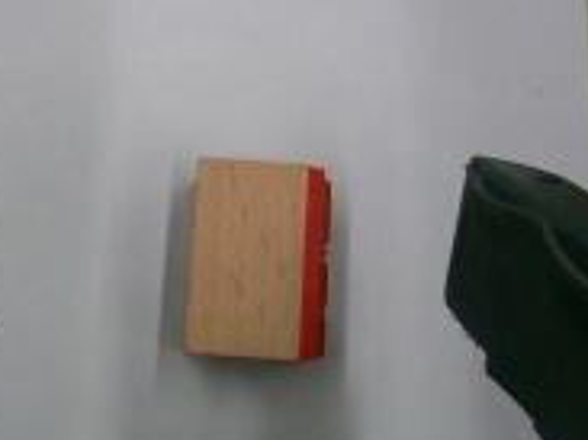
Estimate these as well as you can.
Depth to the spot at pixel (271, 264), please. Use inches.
approx. 5 in
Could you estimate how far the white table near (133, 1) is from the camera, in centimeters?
approx. 15 cm
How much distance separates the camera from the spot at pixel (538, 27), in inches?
approx. 6 in
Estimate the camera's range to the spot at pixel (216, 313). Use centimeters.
approx. 12 cm
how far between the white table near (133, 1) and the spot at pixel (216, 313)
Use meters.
approx. 0.07 m
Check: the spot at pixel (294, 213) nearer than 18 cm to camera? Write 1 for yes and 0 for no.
1
